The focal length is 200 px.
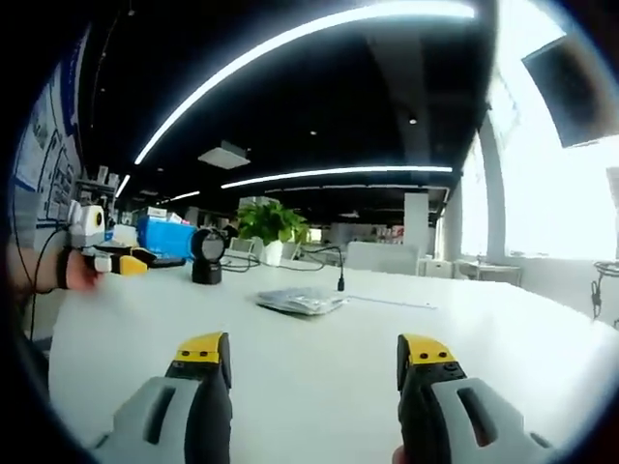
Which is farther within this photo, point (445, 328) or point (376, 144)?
point (376, 144)

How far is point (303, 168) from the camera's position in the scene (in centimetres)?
442.9

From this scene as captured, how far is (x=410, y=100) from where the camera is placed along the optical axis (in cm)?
204.5

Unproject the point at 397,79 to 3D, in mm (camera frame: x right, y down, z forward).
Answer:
(900, -1882, 1762)

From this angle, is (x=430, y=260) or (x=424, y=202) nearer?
(x=430, y=260)

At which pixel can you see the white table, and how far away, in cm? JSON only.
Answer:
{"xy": [290, 387], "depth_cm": 13.9}

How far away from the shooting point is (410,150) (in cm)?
318.5

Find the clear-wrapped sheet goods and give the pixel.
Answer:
(301, 303)

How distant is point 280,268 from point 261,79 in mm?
2474

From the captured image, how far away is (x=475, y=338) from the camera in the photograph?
21.7 cm

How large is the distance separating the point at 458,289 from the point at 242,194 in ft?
18.136

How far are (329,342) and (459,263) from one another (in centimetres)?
229.3

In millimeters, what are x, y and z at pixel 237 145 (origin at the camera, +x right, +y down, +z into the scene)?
(-1681, -1854, 3538)

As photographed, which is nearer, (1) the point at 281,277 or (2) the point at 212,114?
(1) the point at 281,277

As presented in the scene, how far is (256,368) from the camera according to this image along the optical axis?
159mm

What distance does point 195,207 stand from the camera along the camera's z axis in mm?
5115

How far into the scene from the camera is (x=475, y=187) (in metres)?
2.552

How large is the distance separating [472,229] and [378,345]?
3.428 meters

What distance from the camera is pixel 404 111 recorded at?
90.05 inches
